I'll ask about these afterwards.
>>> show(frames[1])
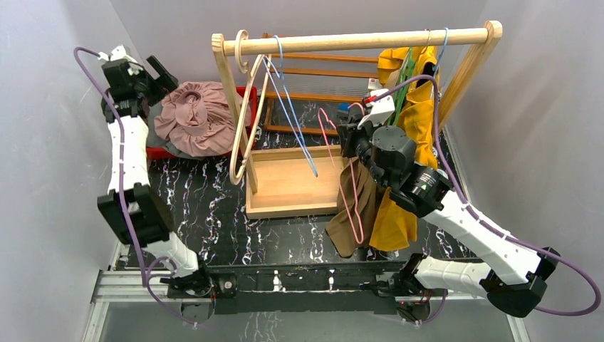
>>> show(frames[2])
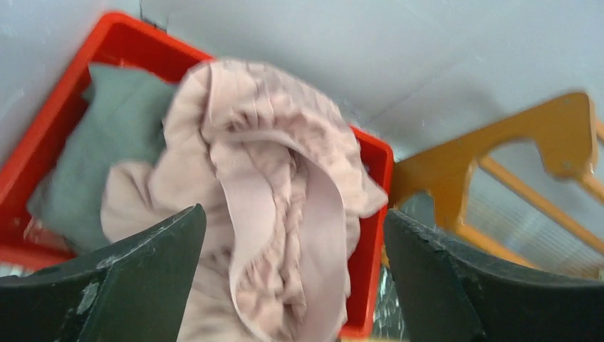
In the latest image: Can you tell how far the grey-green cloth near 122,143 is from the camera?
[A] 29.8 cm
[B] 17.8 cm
A
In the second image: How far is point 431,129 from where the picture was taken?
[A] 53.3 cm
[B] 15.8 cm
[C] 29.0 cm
A
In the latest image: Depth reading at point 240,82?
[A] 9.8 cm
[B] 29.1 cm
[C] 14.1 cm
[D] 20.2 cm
B
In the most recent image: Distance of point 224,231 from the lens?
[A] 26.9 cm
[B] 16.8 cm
A
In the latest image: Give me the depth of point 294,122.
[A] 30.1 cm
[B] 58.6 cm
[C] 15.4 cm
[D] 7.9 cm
A
